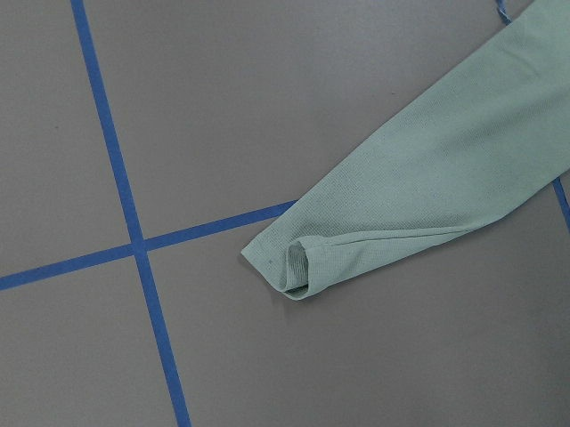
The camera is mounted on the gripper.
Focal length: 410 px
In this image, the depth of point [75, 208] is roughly 13.3 inches.
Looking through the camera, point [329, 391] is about 13.9 inches away.
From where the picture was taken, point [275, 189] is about 14.4 inches away.
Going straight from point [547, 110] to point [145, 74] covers 15.4 inches.
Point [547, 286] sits 15.6 inches from the camera.
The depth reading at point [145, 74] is 14.1 inches.
